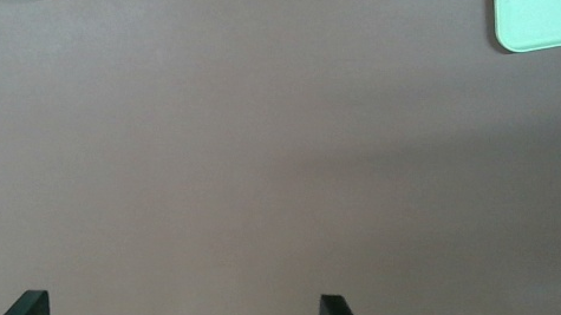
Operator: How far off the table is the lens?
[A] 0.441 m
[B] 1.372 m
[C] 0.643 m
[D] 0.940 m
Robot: C
